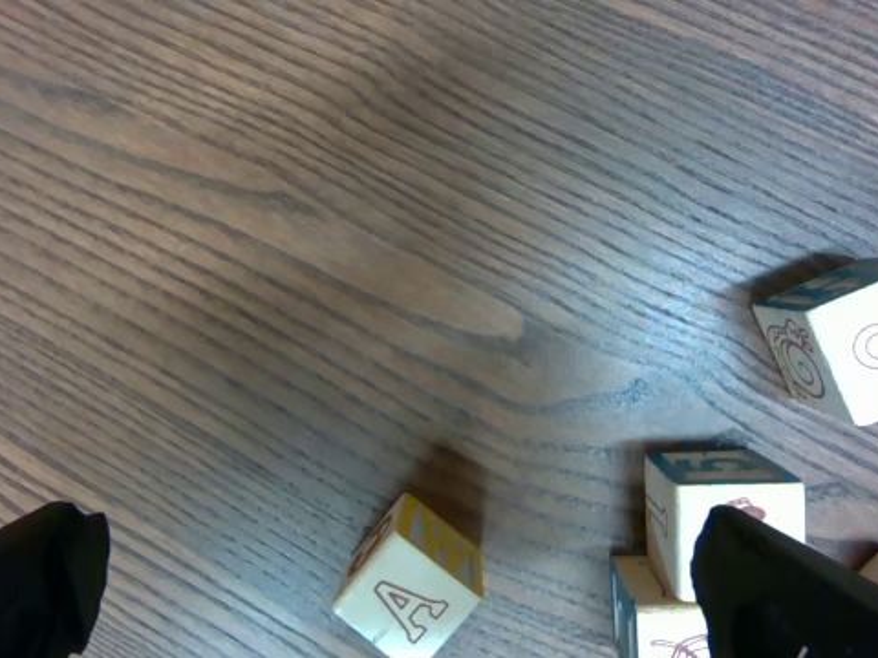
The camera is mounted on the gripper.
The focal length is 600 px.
Q: sideways and vertical correction to aim the gripper at the cube at column 860, row 329?
A: right 4.5 in / up 0.5 in
Q: How far is it, along the gripper's heading, from the fingertips to the cube at column 860, row 329?
A: 2.1 in
